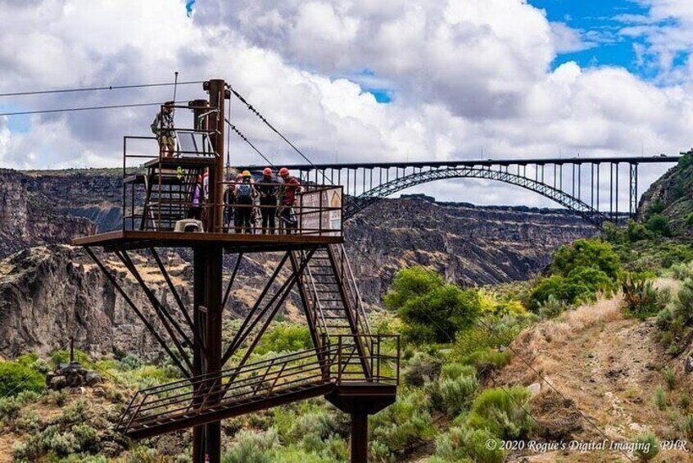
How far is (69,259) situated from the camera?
2726 inches

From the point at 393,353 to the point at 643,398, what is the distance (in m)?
14.4

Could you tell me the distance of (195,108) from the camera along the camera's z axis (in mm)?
15086

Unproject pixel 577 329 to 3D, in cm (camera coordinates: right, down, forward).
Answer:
(569, 240, 2255)

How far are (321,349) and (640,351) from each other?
8.50 m

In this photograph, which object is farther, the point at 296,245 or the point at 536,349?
the point at 536,349

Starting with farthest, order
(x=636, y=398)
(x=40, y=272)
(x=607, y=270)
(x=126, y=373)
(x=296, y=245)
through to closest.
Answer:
(x=40, y=272), (x=607, y=270), (x=126, y=373), (x=636, y=398), (x=296, y=245)

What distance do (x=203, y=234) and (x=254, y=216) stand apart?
5.01 feet

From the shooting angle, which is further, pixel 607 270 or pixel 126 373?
pixel 607 270

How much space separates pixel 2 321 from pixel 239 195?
50.7 m

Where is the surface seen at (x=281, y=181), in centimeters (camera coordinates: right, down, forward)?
(-125, -96, 1758)

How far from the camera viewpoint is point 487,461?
16938 mm

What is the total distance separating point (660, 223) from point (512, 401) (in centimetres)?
5779

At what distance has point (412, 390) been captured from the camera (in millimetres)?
24406

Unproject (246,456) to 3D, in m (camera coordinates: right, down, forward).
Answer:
(-2.08, 4.69, 19.14)

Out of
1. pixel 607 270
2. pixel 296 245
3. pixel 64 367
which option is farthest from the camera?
pixel 607 270

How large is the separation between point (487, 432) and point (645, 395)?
10.6 ft

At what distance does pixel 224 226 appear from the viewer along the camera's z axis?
14945 millimetres

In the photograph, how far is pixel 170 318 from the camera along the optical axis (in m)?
14.7

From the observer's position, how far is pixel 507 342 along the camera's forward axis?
2394 centimetres

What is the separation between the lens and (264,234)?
46.2ft

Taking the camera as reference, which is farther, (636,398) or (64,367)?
(64,367)

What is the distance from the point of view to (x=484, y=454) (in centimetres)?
1700
